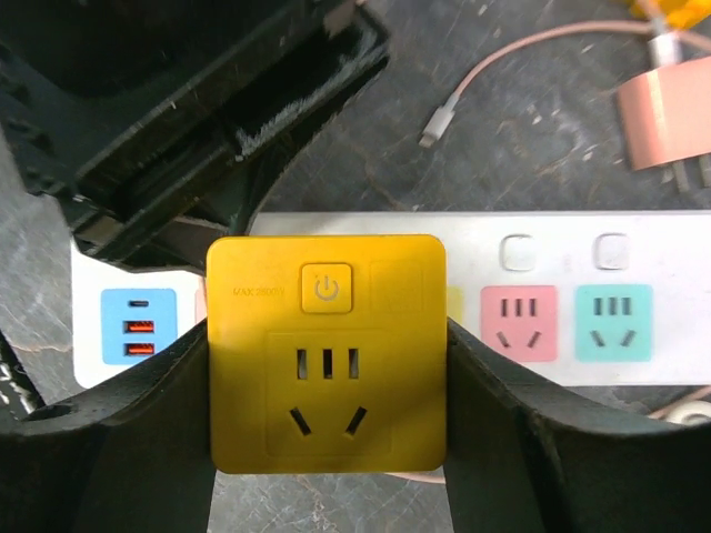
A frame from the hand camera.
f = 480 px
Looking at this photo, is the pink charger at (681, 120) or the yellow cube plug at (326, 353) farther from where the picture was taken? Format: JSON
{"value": "pink charger"}
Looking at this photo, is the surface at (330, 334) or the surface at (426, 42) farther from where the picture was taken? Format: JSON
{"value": "surface at (426, 42)"}
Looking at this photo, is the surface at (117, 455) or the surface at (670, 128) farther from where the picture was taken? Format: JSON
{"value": "surface at (670, 128)"}
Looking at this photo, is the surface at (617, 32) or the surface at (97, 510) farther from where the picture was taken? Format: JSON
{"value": "surface at (617, 32)"}
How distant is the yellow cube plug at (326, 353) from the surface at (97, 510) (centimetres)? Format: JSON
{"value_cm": 6}
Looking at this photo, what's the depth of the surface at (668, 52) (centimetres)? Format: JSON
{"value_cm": 23}
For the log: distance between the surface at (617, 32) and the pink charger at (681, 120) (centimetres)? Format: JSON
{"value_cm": 6}
